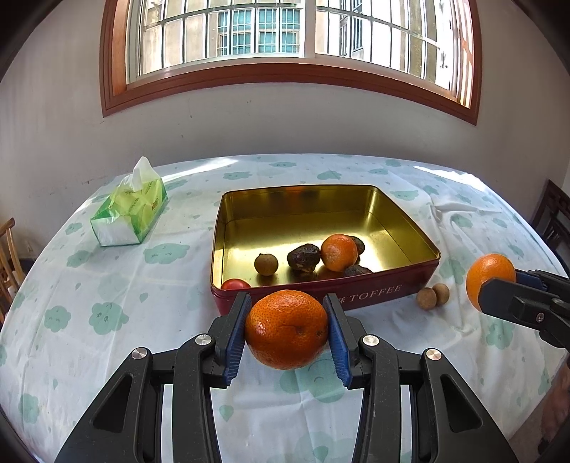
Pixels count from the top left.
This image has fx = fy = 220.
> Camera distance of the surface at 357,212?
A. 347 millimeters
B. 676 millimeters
A.
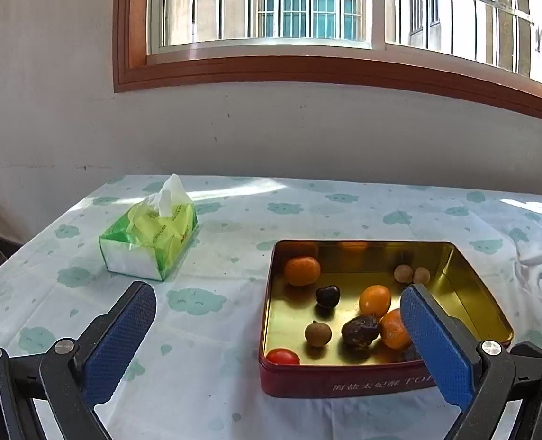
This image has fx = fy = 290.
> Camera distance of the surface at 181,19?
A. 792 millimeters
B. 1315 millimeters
A.
